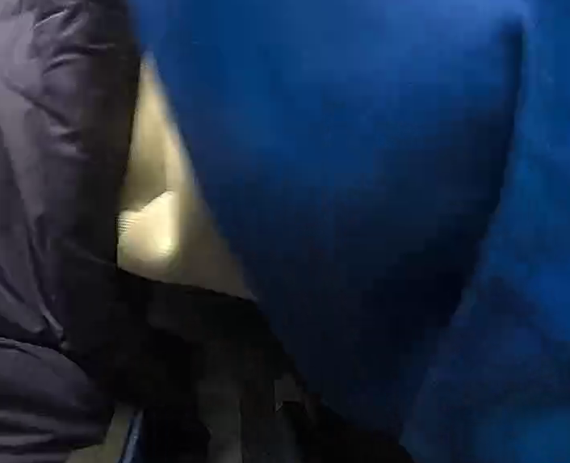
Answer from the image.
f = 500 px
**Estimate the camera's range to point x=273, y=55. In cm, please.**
Roughly 7.8 centimeters

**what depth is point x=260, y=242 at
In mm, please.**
Roughly 80 millimeters

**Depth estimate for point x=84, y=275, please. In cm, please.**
Roughly 10.4 centimeters

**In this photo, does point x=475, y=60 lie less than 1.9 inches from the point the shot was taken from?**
No

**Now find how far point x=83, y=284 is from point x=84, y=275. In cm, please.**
Roughly 0.2 centimeters

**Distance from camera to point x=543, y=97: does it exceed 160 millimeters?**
No

